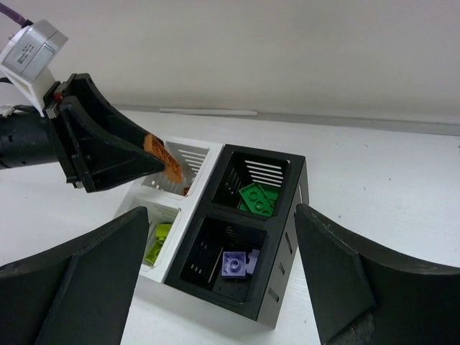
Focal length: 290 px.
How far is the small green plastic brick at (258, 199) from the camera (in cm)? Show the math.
Real size ≈ 3.1 cm
Edge pixels: (248, 207), (266, 195)
Size in pixels = √((266 - 248)² + (207 - 195)²) = 22 px
Distance = focal length × real size / size in pixels = 290 × 3.1 / 22 = 40.9 cm
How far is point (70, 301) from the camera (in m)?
0.077
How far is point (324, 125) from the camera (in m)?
0.513
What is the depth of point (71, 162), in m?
0.282
